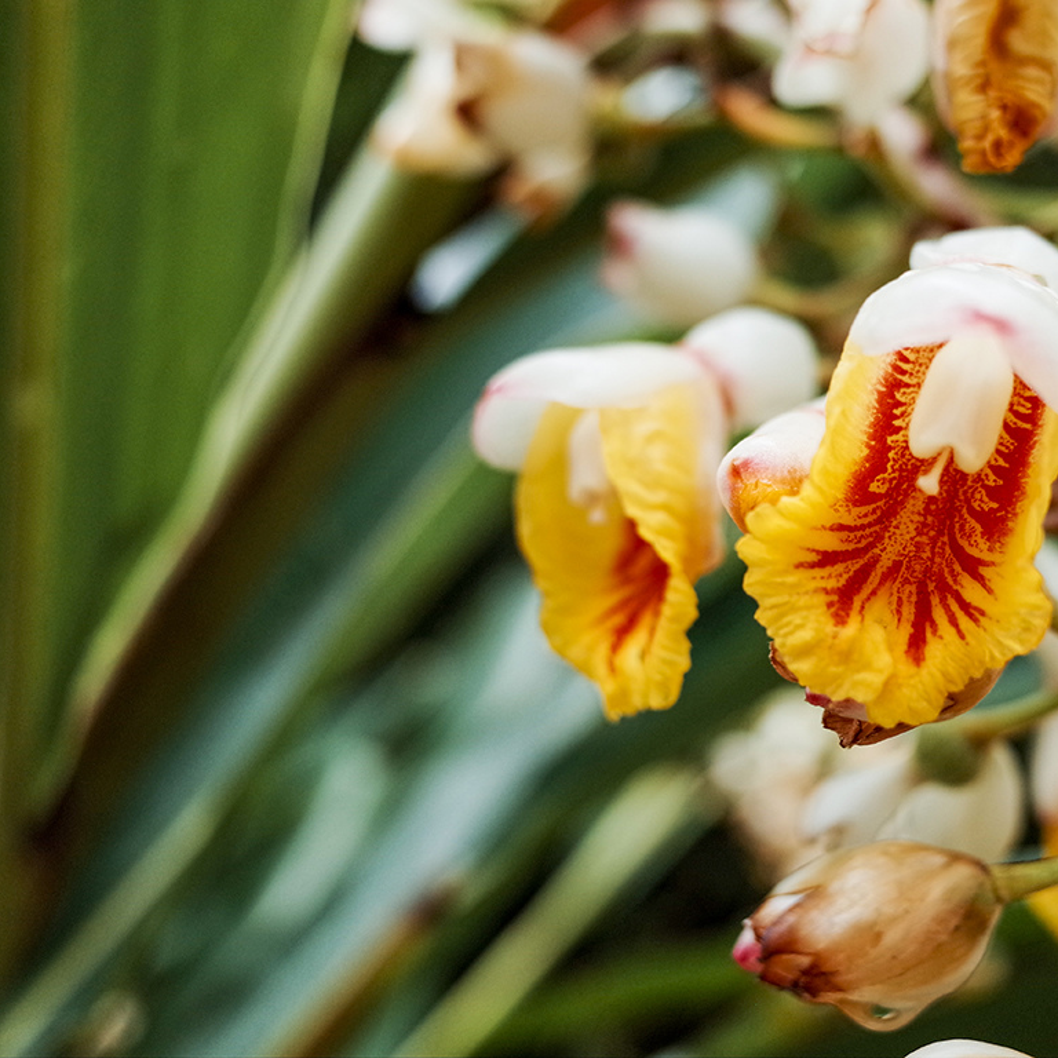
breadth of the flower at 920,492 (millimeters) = 27
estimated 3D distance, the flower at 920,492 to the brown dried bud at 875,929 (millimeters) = 44
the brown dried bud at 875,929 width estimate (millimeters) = 19
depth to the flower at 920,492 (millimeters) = 195
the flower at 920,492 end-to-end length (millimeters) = 44
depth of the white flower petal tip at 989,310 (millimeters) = 186
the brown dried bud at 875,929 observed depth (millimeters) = 202
